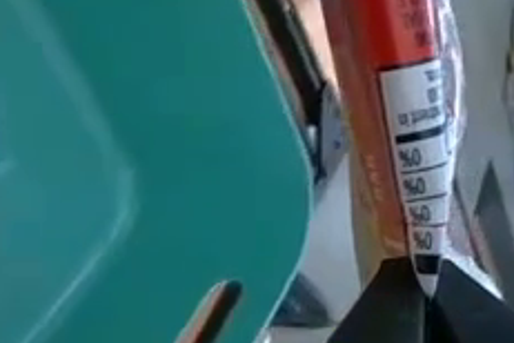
object length the nutrition label at 414,90 ... 1.0 in
camera range to the nutrition label at 414,90 ... 3.6 in
